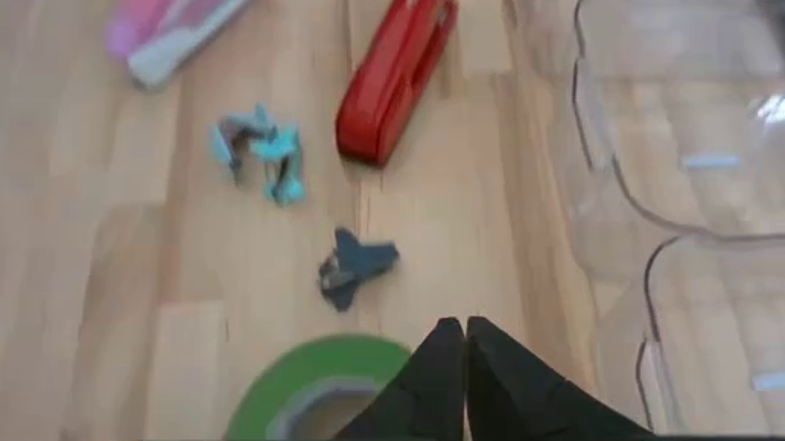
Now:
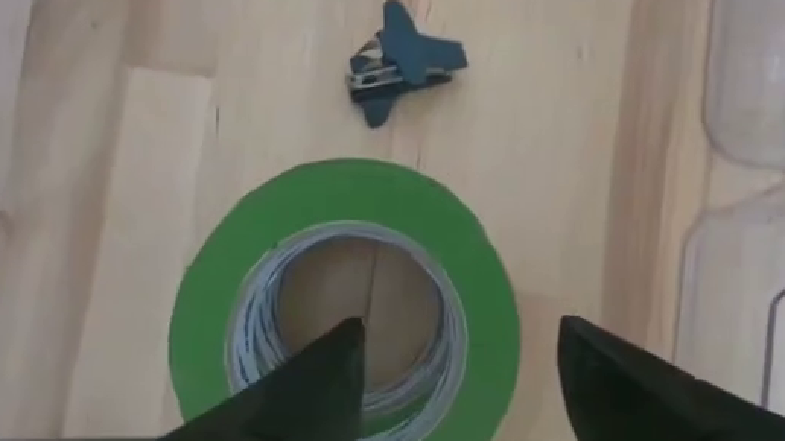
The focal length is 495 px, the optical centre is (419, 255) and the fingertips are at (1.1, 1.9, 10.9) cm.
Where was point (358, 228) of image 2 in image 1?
[343, 382]
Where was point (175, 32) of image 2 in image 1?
[192, 273]
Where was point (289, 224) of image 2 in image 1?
[291, 388]
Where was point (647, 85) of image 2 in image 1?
[530, 240]
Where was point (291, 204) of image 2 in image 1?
[292, 373]
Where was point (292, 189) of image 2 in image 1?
[291, 363]
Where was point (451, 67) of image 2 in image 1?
[388, 261]
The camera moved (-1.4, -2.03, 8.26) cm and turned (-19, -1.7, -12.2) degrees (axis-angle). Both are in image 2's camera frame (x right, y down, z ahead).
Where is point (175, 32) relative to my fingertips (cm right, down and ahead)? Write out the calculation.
In image 1: (192, 273)
Lens distortion: small
With the camera's turn undone = (192, 273) rotated by (19, 1.7, 12.2) degrees = (216, 56)
Shift in x = 216 - 175 = 41 px
Pixels from centre = 216 - 419 = -203 px
Depth = (focal length * move right - pixels from centre * move ahead) / shift = (495 * (-1.4) - (-203) * 8.26) / 41 = (-693 - (-1676.78)) / 41 = 983.78 / 41 = 24.0 cm
Right of the camera: about -12.0 cm
Down from the camera: about -11.0 cm
From the fingertips = (right, down, depth) - fingertips = (-12.0, -11.0, 24.0) - (1.1, 1.9, 10.9) = (-13.1, -12.9, 13.1) cm
Between the fingers? no
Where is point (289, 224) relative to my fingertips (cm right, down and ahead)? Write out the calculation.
In image 1: (291, 388)
Lens distortion: small
With the camera's turn undone = (291, 388) rotated by (19, 1.7, 12.2) degrees = (302, 194)
Shift in y = 194 - 224 = -30 px
Pixels from centre = 194 - 255 = -61 px
Depth = (focal length * move down - pixels from centre * move ahead) / shift = (495 * (-2.03) - (-61) * 8.26) / (-30) = (-1004.85 - (-503.86)) / (-30) = -500.99 / (-30) = 16.7 cm
Right of the camera = (x - centre x) * depth / focal length = (289 - 419) * 16.7 / 495 = -4.4 cm
Down from the camera = (y - centre y) * depth / focal length = (224 - 255) * 16.7 / 495 = -1.0 cm
From the fingertips = (right, down, depth) - fingertips = (-4.4, -1.0, 16.7) - (1.1, 1.9, 10.9) = (-5.5, -2.9, 5.8) cm
Between the fingers? no
